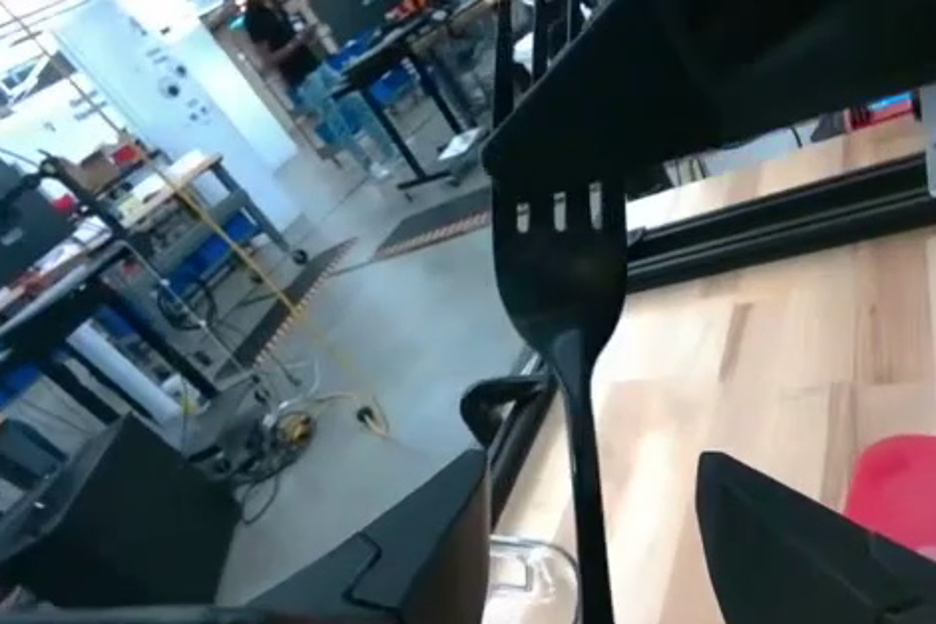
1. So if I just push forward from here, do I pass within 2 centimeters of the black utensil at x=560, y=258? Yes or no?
No
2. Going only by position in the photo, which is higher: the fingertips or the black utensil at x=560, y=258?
The black utensil at x=560, y=258
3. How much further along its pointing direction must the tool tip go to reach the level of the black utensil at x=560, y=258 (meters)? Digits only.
0.017
